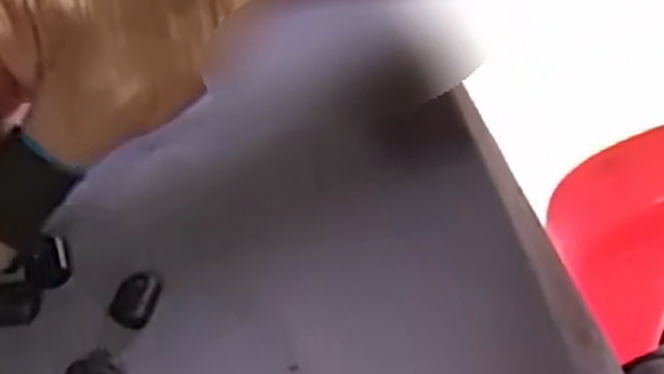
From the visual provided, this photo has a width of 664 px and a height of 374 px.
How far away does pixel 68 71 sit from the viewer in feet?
0.996

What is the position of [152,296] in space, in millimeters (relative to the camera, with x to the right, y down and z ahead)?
(-53, 32, 343)

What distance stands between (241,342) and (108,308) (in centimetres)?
4.1

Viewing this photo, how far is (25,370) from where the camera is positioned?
333 millimetres

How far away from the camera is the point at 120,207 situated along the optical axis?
36.2cm

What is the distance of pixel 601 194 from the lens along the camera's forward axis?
1.292 feet

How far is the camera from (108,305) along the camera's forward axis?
13.40 inches

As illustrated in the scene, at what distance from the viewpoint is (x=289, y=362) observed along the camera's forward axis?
0.327 metres

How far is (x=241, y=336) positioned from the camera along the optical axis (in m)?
0.334

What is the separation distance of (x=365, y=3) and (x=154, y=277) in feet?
0.377

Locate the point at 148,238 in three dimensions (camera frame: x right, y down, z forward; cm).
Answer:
(-5.7, 1.6, 35.5)

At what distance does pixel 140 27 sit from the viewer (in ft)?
0.994

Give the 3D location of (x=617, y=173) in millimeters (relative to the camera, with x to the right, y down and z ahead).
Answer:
(100, -5, 393)

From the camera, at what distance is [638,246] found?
40.1 cm
